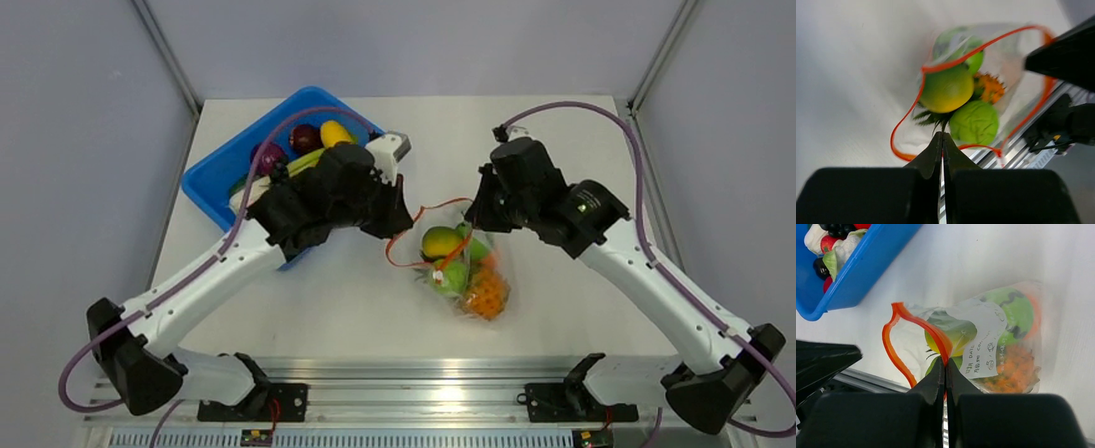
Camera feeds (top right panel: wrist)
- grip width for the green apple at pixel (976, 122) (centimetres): 6.8
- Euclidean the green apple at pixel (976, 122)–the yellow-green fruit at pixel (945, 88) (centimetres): 6.4
